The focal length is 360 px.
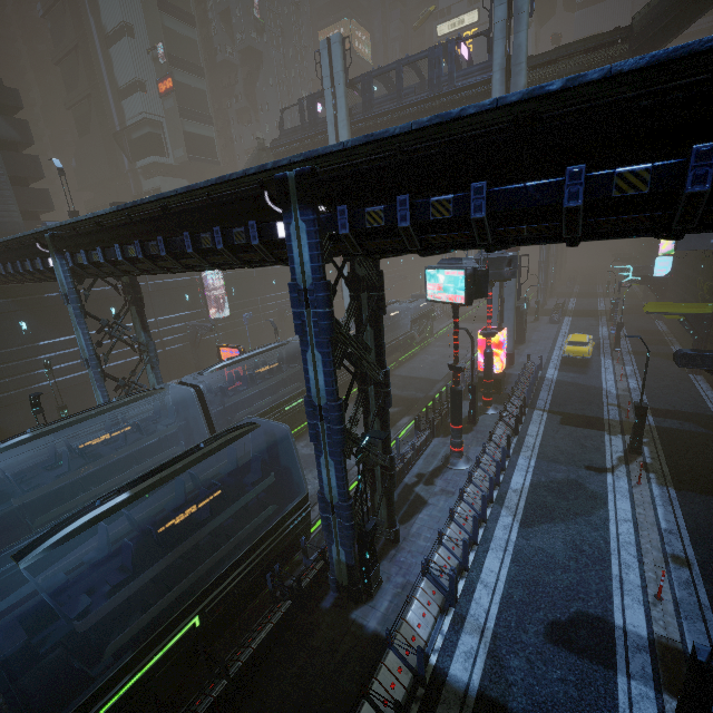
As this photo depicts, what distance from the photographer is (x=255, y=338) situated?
137 feet

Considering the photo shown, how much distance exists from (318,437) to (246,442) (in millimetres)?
10899

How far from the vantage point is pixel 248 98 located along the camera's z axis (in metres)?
63.6

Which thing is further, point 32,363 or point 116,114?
point 116,114

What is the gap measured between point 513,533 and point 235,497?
9.84 metres

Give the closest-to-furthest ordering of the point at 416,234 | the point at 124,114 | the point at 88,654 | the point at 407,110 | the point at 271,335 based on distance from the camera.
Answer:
the point at 416,234 < the point at 88,654 < the point at 407,110 < the point at 271,335 < the point at 124,114

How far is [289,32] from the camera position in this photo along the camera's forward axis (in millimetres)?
60969

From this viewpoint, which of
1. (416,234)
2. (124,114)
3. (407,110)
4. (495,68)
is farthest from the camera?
(124,114)

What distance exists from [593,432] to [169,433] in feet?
72.1

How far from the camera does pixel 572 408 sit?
2164 centimetres

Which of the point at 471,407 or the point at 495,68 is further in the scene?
the point at 495,68

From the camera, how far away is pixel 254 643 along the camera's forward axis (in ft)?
30.6

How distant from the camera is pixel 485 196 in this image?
18.7 feet

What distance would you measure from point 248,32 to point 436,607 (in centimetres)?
7547

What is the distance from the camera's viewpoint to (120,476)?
1400 cm

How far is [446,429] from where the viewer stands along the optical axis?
67.3 feet

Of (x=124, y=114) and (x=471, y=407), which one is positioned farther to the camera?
(x=124, y=114)

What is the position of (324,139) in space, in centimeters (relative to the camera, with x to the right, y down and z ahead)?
(-302, -2063, 3394)

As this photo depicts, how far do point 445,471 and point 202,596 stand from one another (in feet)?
36.3

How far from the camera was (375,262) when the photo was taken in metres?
10.1

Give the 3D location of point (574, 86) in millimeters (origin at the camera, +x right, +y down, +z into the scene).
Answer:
(2792, -3463, 4570)

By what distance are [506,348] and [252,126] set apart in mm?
63147

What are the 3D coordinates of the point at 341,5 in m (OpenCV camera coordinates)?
(-3.18, -74.32, 75.38)
